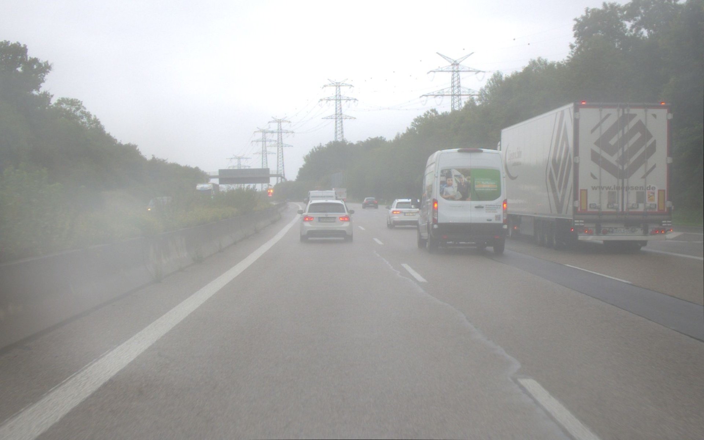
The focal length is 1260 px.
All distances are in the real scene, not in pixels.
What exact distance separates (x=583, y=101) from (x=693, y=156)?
3.11 m

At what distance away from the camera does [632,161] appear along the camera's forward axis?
3179cm

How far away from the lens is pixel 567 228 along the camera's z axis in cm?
3202

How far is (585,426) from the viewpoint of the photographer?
8.32 meters

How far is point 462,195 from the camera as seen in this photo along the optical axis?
31.3m

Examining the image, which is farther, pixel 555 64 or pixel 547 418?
pixel 555 64

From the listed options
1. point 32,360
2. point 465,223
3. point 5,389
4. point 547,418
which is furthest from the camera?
point 465,223

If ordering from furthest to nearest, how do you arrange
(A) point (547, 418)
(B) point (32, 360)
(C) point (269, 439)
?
(B) point (32, 360), (A) point (547, 418), (C) point (269, 439)

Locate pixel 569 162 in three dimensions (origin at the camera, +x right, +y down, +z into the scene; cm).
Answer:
(616, -148, 3516)

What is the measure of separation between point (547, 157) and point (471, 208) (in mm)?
2506

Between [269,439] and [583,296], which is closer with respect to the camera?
[269,439]

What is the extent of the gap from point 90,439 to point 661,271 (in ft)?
83.9

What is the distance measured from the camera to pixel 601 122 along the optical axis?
31.8 metres

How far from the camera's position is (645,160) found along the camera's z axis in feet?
105

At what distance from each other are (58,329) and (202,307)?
12.2 ft

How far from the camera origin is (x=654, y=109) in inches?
1256

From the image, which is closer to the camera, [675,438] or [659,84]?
[675,438]

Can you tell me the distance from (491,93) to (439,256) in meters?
4.34

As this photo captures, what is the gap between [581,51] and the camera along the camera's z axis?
3165cm

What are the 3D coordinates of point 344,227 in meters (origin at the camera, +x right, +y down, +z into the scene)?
(-0.17, 0.37, 39.75)

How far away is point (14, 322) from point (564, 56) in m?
22.0

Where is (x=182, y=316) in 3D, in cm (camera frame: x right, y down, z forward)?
(-212, 128, 1595)

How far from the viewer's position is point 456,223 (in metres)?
31.4
